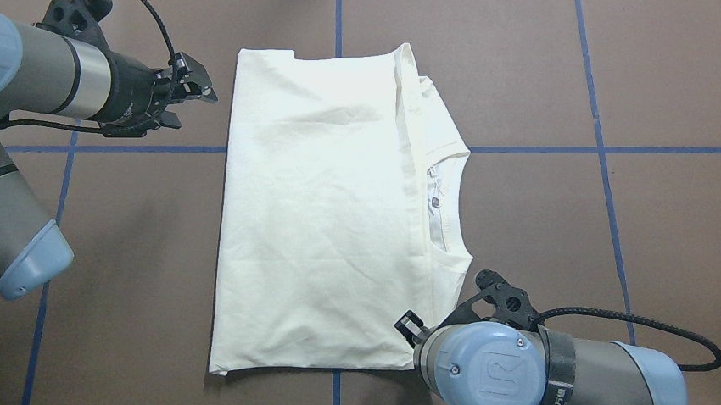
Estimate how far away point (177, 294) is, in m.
0.820
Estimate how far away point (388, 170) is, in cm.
88.4
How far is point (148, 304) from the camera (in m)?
0.815
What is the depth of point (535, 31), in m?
0.979
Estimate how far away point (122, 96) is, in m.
0.598
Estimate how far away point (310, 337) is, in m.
0.786
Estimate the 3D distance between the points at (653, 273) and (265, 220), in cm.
55.0
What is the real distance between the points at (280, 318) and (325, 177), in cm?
21.7
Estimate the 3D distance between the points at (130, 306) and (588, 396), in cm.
60.4
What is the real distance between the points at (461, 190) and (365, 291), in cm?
21.2
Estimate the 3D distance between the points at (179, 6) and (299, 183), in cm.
38.9
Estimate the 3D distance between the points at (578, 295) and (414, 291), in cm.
22.9
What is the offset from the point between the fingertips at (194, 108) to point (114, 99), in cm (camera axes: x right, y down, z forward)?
-3.7, 2.1, -16.3
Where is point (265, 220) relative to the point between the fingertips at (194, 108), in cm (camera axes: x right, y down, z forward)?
8.0, 14.4, 8.0
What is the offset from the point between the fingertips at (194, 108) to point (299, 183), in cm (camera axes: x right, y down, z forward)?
12.6, 9.0, 10.2
